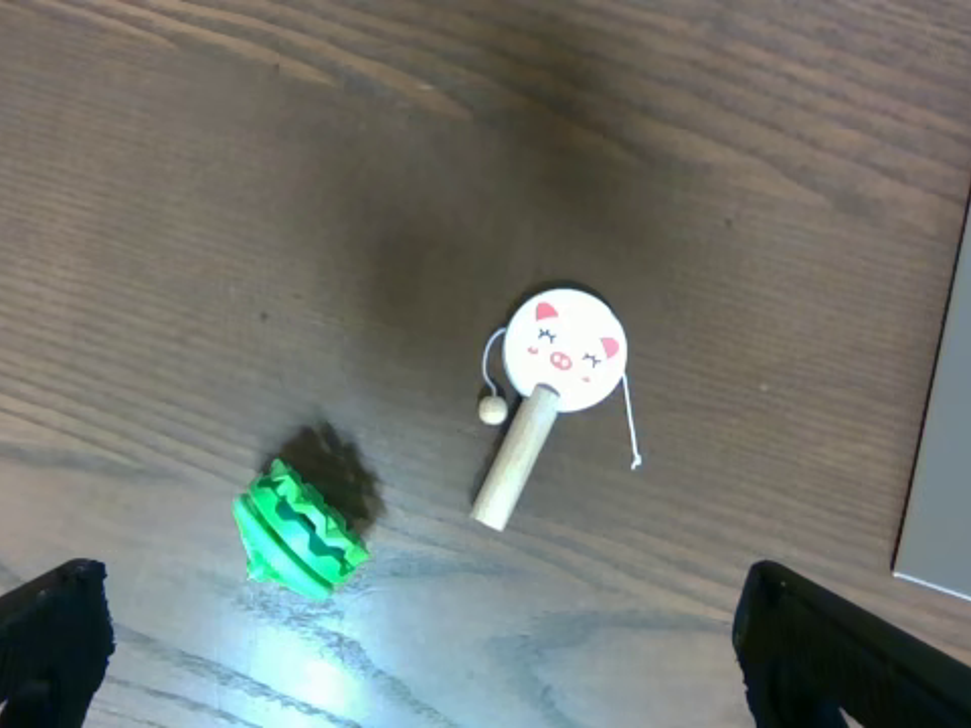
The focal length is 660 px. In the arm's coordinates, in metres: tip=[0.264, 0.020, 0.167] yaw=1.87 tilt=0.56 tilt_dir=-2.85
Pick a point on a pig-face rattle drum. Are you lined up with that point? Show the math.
Pig-face rattle drum: pixel (563, 342)
Where the gripper would land: (406, 490)
Gap right in the image ≈ 0.063 m
Gap up in the image ≈ 0.062 m
Image right, in the arm's axes = (cos(yaw), sin(yaw)) = (cos(1.87), sin(1.87)) = (-0.295, 0.956)
Image up, in the arm's axes = (-sin(yaw), cos(yaw)) = (-0.956, -0.295)
Move = gap right × image right + gap up × image up = 0.063 × (-0.295, 0.956) + 0.062 × (-0.956, -0.295) = (-0.078, 0.042) m
New position = tip + move = (0.264, 0.020) + (-0.078, 0.042) = (0.186, 0.062) m
Distance to move = √((-0.078)² + 0.042²) = 0.089 m
Lined up (within 0.02 m)? 0.089 ≥ 0.02, so no
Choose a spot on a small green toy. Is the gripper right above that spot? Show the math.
Small green toy: pixel (308, 555)
Where the gripper would land: (406, 490)
Gap right in the image ≈ -0.034 m
Gap up in the image ≈ -0.018 m
Image right, in the arm's axes = (cos(yaw), sin(yaw)) = (cos(1.87), sin(1.87)) = (-0.295, 0.956)
Image up, in the arm's axes = (-sin(yaw), cos(yaw)) = (-0.956, -0.295)
Move = gap right × image right + gap up × image up = -0.034 × (-0.295, 0.956) + (-0.018) × (-0.956, -0.295) = (0.027, -0.027) m
New position = tip + move = (0.264, 0.020) + (0.027, -0.027) = (0.291, -0.007) m
Distance to move = √(0.027² + (-0.027)²) = 0.038 m
Lined up (within 0.02 m)? 0.038 ≥ 0.02, so no
